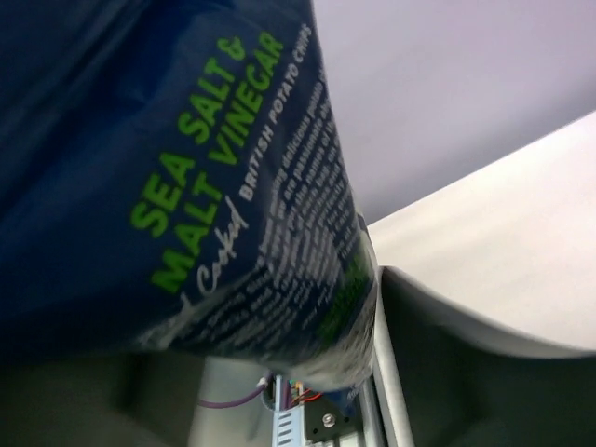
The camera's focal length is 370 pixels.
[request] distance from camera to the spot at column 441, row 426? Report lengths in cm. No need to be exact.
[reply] Approx. 6 cm
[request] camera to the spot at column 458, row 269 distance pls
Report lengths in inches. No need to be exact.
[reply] Approx. 19 in
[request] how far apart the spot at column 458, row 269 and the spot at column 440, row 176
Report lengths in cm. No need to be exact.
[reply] Approx. 25 cm
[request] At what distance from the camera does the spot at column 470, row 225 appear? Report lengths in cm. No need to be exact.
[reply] Approx. 54 cm
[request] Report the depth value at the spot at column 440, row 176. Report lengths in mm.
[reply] Approx. 676 mm
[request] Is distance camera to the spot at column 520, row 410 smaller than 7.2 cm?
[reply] Yes
